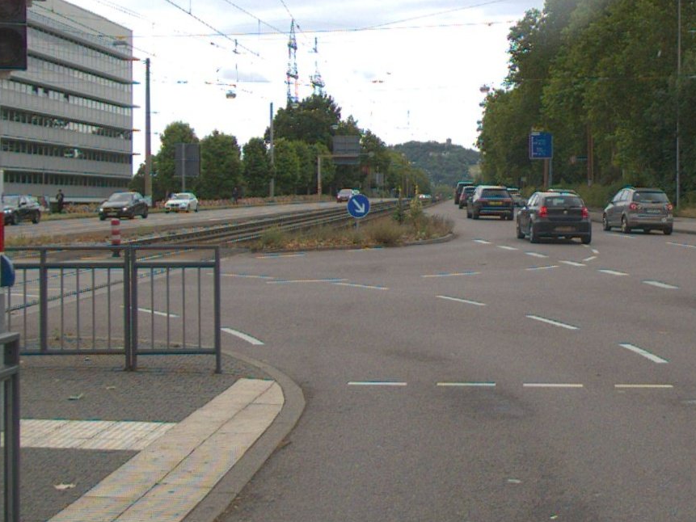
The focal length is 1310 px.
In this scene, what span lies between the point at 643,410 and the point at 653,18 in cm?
5868

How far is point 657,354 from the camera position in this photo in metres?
12.5

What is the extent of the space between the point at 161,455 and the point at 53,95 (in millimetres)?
2306

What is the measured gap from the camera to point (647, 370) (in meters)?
11.4

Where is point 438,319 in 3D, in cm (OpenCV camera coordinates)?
(110, 68, 1594)

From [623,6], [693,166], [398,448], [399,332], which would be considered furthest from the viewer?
[623,6]

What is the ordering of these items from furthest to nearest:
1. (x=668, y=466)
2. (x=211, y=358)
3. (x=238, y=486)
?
(x=211, y=358) → (x=668, y=466) → (x=238, y=486)

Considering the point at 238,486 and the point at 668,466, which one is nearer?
the point at 238,486

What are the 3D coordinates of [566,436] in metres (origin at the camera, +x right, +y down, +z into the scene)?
(1.42, 1.09, 8.44)

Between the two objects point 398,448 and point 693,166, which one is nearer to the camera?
point 398,448

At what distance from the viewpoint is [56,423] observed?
8.86m

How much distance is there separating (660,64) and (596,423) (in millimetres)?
59719

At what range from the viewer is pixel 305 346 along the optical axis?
1328 centimetres

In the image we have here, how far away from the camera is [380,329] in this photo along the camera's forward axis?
48.9 ft

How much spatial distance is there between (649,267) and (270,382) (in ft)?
54.8

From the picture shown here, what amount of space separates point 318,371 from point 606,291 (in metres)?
9.45

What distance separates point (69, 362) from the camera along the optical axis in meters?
11.5

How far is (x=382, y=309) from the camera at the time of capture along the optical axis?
1741cm

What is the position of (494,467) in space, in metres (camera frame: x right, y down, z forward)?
(0.85, 1.14, 7.54)

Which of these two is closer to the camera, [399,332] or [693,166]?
[399,332]

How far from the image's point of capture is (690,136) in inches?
2436

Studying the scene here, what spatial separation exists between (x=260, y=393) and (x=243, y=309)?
7.03 meters

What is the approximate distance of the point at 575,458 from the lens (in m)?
7.79
